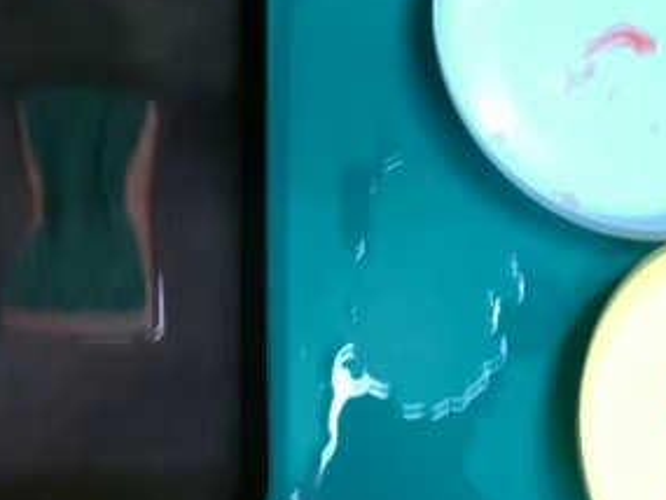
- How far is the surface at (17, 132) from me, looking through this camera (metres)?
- Roughly 0.31 metres.
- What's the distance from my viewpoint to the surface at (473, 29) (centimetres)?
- 34 centimetres.
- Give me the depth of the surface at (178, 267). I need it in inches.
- About 12 inches from the camera.
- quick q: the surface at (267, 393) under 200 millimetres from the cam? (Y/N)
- N
